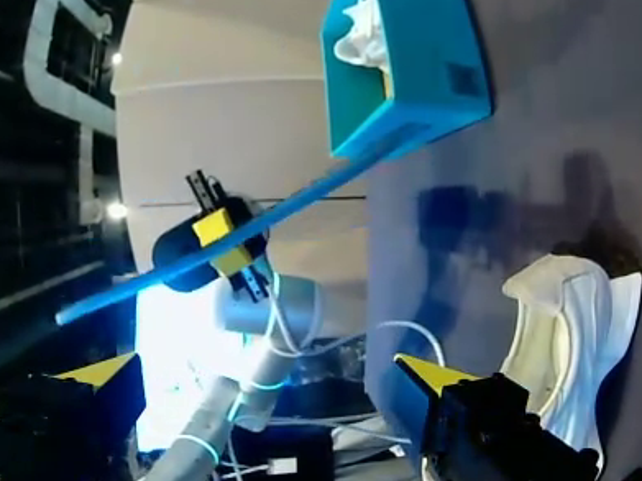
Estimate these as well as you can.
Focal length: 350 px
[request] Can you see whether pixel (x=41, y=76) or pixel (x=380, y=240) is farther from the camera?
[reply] pixel (x=41, y=76)
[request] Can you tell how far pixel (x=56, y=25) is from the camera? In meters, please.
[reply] 3.08
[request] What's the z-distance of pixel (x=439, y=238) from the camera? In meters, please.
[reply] 0.56
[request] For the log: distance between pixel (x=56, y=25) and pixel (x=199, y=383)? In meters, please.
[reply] 5.07
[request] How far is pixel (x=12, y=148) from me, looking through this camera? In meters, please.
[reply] 2.89
